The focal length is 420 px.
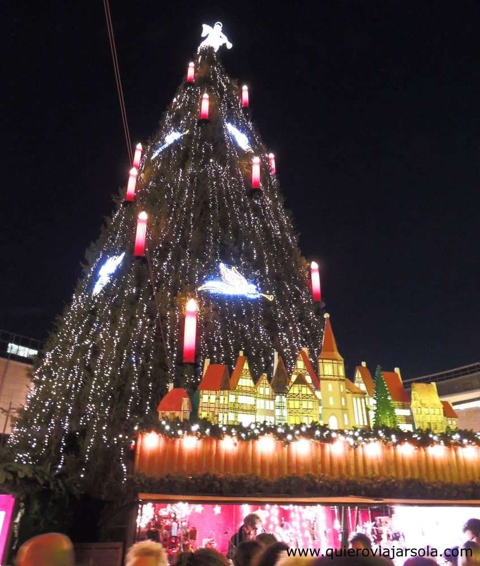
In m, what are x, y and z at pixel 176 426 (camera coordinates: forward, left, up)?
(9.22, 1.39, -3.12)

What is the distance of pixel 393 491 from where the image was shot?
9.34 meters

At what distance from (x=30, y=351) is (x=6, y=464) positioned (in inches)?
760

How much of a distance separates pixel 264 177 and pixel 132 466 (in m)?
15.0

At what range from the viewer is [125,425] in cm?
952

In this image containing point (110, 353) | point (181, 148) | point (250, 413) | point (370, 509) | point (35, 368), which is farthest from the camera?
point (181, 148)

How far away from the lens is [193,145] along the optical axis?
19.7 metres

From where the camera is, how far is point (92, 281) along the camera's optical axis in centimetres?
1639

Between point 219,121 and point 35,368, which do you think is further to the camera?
point 219,121

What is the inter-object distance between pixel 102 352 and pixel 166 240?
518 centimetres

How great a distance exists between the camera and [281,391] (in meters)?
10.7

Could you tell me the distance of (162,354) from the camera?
519 inches

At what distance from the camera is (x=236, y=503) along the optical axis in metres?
7.68

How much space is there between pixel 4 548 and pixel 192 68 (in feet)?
73.1

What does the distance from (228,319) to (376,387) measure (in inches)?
230

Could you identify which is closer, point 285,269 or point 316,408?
point 316,408

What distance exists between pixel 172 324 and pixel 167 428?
5.02m

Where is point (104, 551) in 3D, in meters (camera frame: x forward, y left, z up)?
(7.77, 2.49, -4.92)

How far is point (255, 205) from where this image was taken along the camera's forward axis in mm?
18688

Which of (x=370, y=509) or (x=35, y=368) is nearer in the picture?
(x=370, y=509)

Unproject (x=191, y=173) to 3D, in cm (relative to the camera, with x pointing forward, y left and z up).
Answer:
(1844, 213, 477)

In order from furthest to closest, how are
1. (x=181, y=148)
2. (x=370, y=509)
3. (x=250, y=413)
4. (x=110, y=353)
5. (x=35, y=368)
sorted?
(x=181, y=148) → (x=35, y=368) → (x=110, y=353) → (x=250, y=413) → (x=370, y=509)

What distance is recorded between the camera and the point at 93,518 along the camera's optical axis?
30.9 feet
